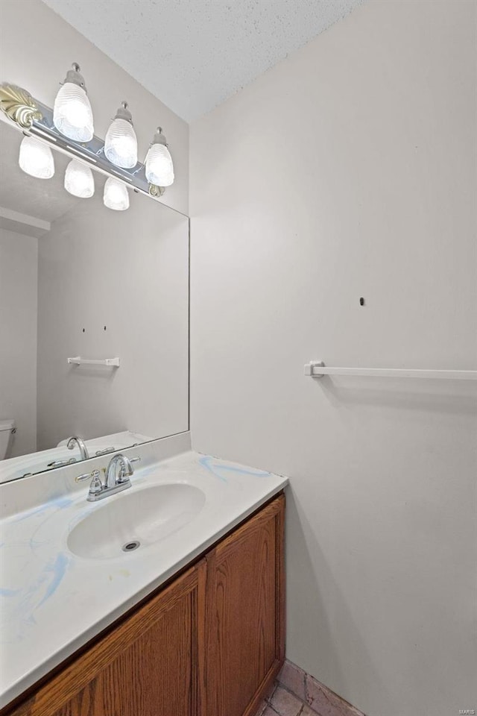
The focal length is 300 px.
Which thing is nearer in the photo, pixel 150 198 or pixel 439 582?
pixel 439 582

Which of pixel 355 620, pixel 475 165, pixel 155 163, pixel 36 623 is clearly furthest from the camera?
pixel 155 163

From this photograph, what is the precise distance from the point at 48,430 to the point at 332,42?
167cm

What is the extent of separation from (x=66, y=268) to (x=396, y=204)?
1.12m

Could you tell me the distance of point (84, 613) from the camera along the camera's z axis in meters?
0.56

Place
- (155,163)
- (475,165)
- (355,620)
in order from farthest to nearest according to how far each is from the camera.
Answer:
(155,163), (355,620), (475,165)

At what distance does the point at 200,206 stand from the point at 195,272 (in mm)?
317

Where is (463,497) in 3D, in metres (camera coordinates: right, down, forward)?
(0.63, 0.39, 0.85)

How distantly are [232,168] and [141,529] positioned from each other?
149 centimetres

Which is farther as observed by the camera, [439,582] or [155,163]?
[155,163]

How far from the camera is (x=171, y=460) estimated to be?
1.36 meters

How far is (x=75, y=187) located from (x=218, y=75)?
76 centimetres

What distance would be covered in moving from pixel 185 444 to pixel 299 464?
0.58 m

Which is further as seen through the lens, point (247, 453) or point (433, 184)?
point (247, 453)

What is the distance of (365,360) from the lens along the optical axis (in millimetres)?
996

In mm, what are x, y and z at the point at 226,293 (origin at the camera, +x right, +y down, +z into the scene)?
(-51, -286, 1334)

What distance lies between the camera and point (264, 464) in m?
1.22

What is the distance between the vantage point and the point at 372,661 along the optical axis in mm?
979

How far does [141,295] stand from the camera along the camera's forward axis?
1.33 metres

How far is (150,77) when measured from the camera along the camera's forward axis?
126 centimetres

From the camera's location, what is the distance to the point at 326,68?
1.07m

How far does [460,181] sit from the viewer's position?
0.85 m

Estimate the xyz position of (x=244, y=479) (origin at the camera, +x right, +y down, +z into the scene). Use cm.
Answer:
(2, 46, 115)
